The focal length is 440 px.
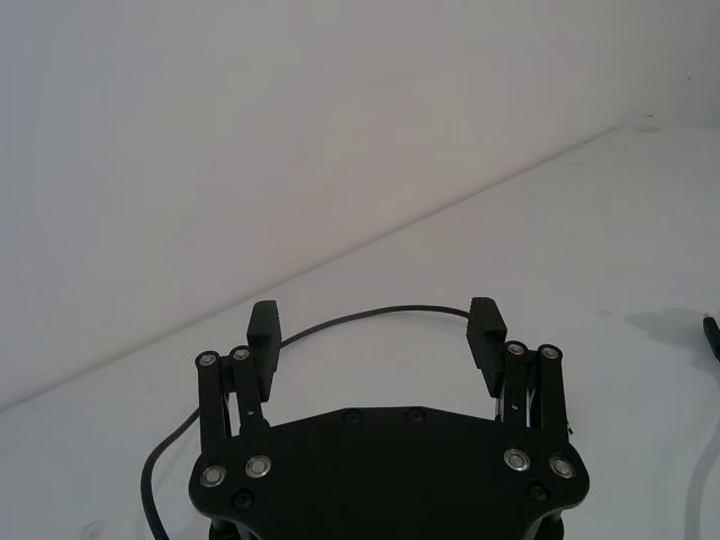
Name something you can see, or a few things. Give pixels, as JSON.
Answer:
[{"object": "cable", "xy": [383, 309]}]

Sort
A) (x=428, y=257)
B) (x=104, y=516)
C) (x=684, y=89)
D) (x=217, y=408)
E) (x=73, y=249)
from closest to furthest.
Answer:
(x=217, y=408) → (x=104, y=516) → (x=73, y=249) → (x=428, y=257) → (x=684, y=89)

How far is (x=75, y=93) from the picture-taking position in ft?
1.089

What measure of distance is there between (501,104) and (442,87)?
0.110m

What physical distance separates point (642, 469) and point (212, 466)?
9.82 inches

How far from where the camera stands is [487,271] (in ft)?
1.449

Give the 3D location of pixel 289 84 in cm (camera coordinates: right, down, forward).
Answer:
(-6.6, -17.9, 42.3)

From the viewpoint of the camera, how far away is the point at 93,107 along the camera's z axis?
1.120ft

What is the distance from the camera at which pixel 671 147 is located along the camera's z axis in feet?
2.133

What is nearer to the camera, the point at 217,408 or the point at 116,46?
the point at 217,408

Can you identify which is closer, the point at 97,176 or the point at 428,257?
the point at 97,176

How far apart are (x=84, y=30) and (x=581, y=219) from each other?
500mm

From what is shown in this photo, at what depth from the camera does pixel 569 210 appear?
520 mm

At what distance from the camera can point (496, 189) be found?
0.604 m

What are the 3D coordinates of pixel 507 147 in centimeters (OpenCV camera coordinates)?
(21.3, -17.7, 63.1)

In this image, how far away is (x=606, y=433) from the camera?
0.877ft

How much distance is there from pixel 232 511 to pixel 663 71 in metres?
0.962

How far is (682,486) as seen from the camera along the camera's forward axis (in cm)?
23.4
